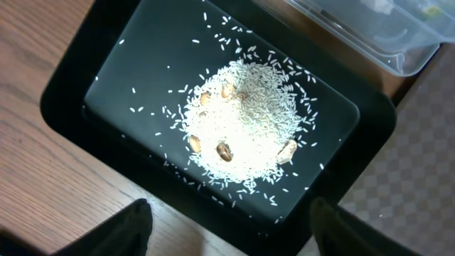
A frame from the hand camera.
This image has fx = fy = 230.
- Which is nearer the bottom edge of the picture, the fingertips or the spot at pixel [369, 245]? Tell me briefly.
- The spot at pixel [369, 245] is nearer the bottom of the picture than the fingertips.
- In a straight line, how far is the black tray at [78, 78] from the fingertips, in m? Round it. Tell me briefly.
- The separation between the fingertips and the black tray at [78, 78] measures 0.21 meters.
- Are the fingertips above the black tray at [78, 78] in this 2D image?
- No.
